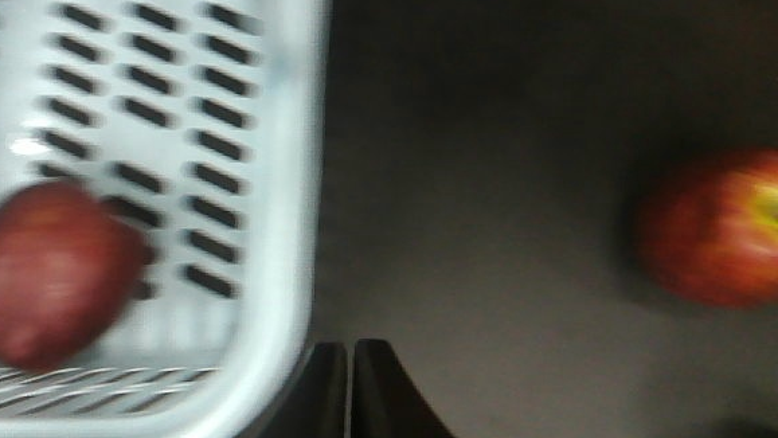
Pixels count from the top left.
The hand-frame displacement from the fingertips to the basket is 2.1 centimeters to the left, 2.3 centimeters up and 11.6 centimeters forward.
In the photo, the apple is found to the left of the gripper.
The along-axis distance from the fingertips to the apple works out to 15.5 centimeters.
